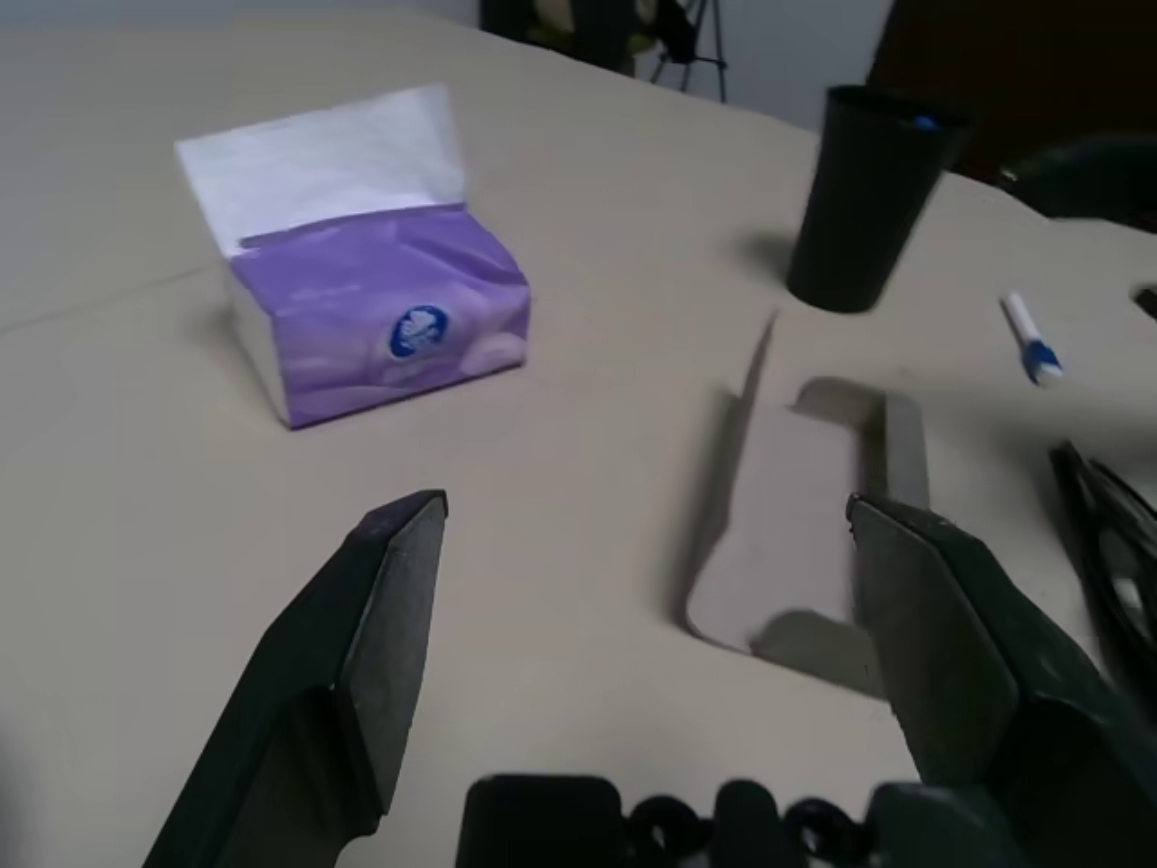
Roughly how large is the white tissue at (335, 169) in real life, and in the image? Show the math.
Actual span ≈ 11.1 cm
Endpoints: (200, 200), (455, 142)
Apparent span = √((455 − 200)² + (200 − 142)²) = 262 px
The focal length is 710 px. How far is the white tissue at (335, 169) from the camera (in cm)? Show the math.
Depth = focal length × actual span ÷ apparent span = 710 × 11.1 ÷ 262 = 30.1 cm
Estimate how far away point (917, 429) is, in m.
0.30
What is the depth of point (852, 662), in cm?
23.1
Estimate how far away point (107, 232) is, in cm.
42.7
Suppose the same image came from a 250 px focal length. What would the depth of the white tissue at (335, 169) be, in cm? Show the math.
Depth = focal length × actual span ÷ apparent span = 250 × 11.1 ÷ 262 = 10.6 cm
